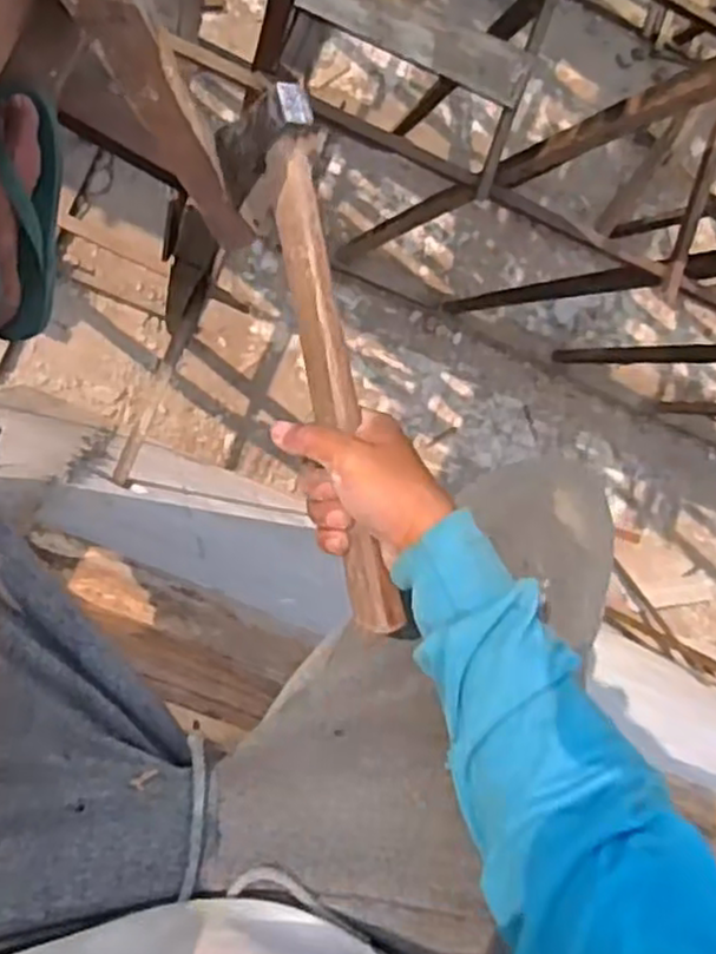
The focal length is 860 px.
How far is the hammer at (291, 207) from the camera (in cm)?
53.4
